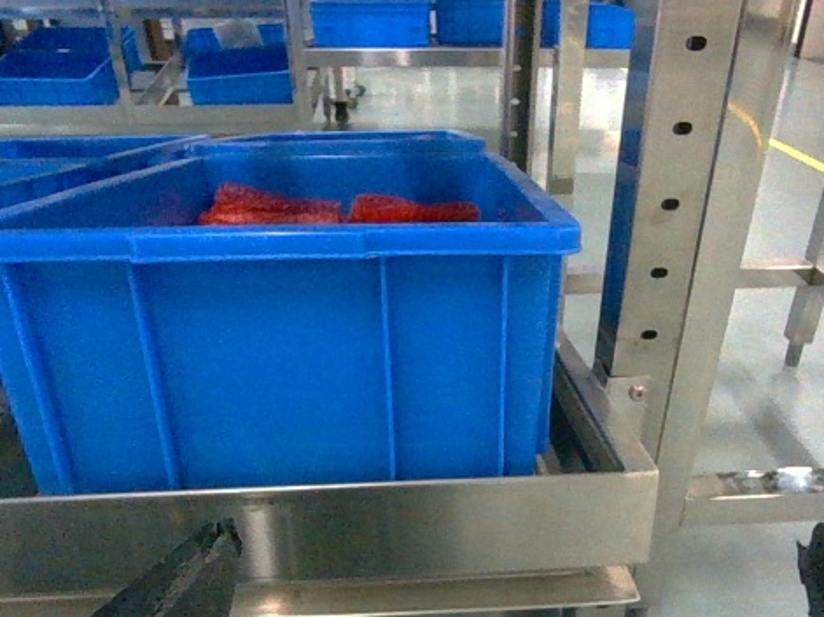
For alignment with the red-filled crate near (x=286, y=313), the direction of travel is left.
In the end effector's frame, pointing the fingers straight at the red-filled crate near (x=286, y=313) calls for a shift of 4 inches left and 4 inches down.
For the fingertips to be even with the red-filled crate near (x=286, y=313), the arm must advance 11 inches.
